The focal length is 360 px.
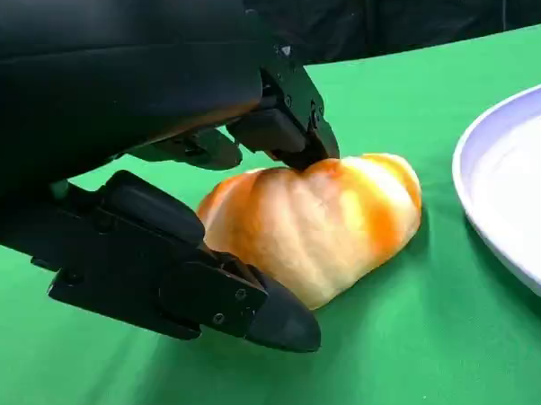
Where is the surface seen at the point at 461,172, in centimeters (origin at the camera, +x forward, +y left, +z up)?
(15.7, -8.5, 1.3)

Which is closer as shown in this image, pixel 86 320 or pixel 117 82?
pixel 117 82

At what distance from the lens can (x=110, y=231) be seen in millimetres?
80

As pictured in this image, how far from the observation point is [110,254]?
81mm

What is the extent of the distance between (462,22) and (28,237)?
83.0 centimetres

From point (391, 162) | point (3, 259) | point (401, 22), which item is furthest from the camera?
point (401, 22)

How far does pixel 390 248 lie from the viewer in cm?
14.3

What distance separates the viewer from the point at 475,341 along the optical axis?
4.59 inches

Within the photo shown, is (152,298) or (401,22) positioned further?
(401,22)

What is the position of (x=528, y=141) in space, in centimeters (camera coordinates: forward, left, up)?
(18.7, -13.8, 3.3)

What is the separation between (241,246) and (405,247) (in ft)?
0.244

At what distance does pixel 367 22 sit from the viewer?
30.21 inches

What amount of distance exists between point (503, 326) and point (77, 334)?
0.180 meters

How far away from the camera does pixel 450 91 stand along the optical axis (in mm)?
286

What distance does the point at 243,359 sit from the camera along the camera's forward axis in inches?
5.32

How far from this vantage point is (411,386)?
0.111 meters

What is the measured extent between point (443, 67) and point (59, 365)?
374mm

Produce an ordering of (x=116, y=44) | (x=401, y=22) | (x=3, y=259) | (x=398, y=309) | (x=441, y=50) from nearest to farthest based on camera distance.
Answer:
1. (x=116, y=44)
2. (x=398, y=309)
3. (x=3, y=259)
4. (x=441, y=50)
5. (x=401, y=22)

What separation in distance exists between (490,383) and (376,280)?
5.3 centimetres

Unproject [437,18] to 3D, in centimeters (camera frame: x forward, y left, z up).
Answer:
(69.8, -33.1, 36.8)

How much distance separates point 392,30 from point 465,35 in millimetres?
143

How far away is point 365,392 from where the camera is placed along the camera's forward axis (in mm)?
113

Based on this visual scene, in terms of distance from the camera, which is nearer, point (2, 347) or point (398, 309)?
point (398, 309)
